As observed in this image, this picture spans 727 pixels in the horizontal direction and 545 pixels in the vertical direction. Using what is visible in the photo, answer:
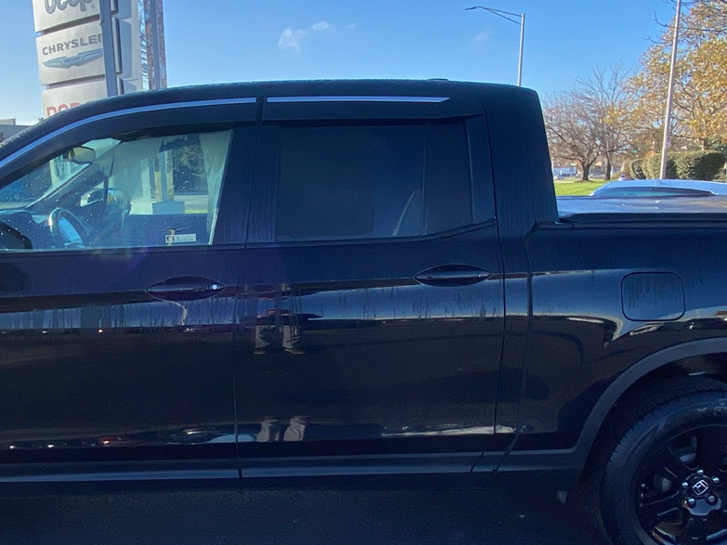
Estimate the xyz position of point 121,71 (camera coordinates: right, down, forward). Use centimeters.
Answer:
(-415, -340, 1160)

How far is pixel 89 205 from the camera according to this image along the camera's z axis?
2.66m

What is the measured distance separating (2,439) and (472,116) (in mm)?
2224

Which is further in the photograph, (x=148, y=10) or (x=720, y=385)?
(x=148, y=10)

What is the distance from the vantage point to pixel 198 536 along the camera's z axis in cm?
310

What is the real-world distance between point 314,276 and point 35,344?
1058mm

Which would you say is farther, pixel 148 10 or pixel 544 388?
pixel 148 10

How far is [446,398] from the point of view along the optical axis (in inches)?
105

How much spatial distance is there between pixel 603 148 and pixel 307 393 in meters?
48.6

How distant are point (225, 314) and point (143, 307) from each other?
0.30m

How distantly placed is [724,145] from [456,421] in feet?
152

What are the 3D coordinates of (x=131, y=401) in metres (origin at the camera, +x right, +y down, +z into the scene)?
(-0.89, 0.49, 2.51)

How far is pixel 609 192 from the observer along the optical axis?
9.38 meters

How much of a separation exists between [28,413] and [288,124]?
1.49m

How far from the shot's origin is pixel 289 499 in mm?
3524

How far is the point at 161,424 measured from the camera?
255 centimetres

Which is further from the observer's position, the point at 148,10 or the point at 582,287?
the point at 148,10

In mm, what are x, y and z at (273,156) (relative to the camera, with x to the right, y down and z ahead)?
(-355, -442, 2652)

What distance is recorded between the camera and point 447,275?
8.50 feet

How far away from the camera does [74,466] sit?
8.43 feet

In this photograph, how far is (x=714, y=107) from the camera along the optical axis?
29.4 m
